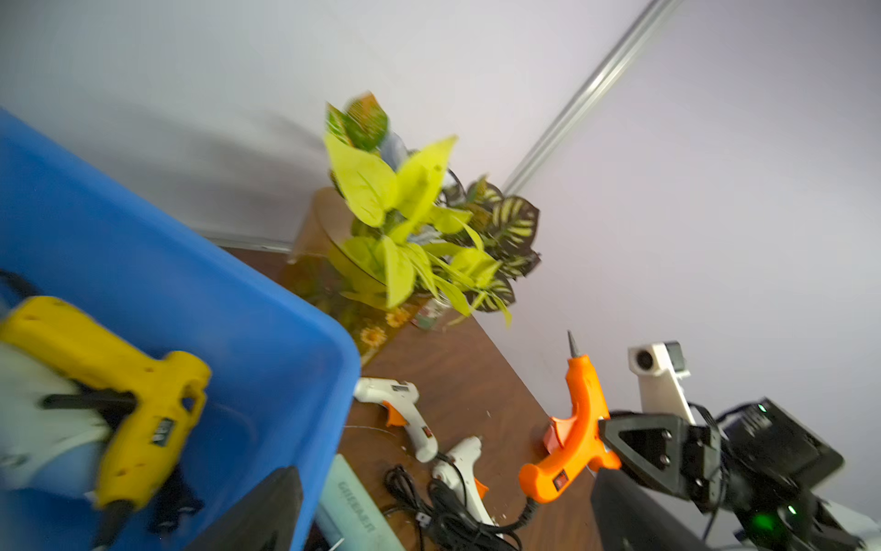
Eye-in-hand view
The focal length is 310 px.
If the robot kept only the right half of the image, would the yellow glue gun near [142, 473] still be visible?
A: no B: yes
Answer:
A
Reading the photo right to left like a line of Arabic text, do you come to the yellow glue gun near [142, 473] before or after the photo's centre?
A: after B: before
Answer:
A
